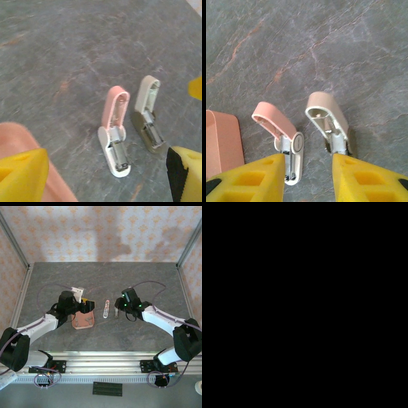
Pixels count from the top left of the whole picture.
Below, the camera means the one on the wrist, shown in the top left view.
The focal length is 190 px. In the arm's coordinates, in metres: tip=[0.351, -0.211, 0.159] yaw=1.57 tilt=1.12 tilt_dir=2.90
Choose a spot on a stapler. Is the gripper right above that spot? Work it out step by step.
Stapler: at (118, 153)
Going straight down, the gripper lands at: (59, 185)
Gap right in the picture ≈ 0.073 m
Gap up in the picture ≈ 0.044 m
Picture right, in the arm's axes = (cos(yaw), sin(yaw)) = (cos(1.57), sin(1.57)) = (0.001, 1.000)
Picture up, in the arm's axes = (-sin(yaw), cos(yaw)) = (-1.000, 0.001)
Move = gap right · picture right + gap up · picture up = 0.073 · (0.001, 1.000) + 0.044 · (-1.000, 0.001) = (-0.044, 0.073) m
Goal = tip + move = (0.351, -0.211) + (-0.044, 0.073) = (0.307, -0.138) m
Length of the move = √((-0.044)² + 0.073²) = 0.085 m
Lined up (within 0.02 m)? 0.085 ≥ 0.02, so no
